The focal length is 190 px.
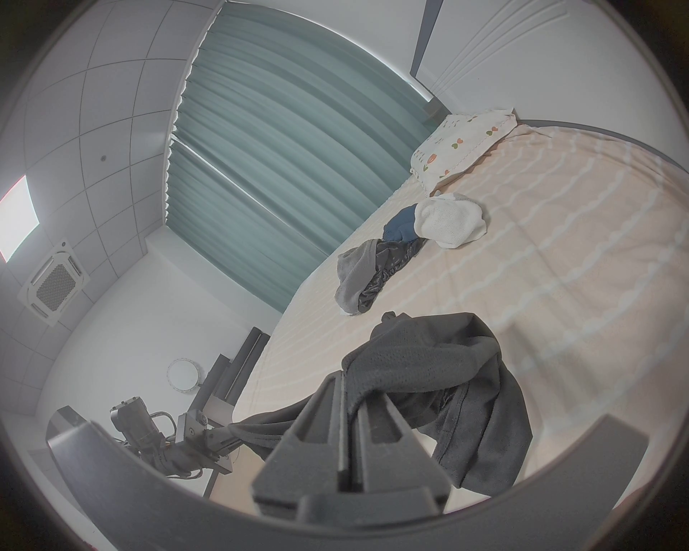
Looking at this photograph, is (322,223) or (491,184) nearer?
(491,184)

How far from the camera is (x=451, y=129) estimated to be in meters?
0.608

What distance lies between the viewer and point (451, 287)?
32.3cm

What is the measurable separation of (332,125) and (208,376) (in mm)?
3167

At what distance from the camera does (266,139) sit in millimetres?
1395

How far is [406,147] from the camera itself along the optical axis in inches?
49.53

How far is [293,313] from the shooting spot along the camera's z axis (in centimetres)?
141.1

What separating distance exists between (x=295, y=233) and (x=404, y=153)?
1.362 m

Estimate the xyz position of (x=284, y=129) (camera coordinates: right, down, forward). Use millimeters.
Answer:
(-518, -1274, 1320)

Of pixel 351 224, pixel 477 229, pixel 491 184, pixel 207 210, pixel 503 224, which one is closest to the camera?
pixel 503 224

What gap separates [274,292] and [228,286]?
2.693 feet

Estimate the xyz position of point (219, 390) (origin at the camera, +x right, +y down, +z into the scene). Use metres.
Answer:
(-1.670, 1.534, 1.956)

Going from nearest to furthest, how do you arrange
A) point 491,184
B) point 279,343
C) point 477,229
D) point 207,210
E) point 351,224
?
point 477,229 < point 491,184 < point 279,343 < point 351,224 < point 207,210

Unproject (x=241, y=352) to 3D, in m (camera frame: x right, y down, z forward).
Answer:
(-1.519, 1.130, 2.429)

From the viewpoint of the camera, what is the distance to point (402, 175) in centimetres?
141.1

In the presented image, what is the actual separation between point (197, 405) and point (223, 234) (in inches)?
91.26

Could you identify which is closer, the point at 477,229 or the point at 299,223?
the point at 477,229

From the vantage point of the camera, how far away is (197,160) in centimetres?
160.1

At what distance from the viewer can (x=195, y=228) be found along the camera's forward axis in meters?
2.316

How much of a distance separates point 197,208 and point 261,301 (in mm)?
1781

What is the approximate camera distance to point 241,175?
1.666 m

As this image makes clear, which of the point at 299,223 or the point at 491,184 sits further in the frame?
the point at 299,223

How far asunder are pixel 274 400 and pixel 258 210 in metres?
1.911
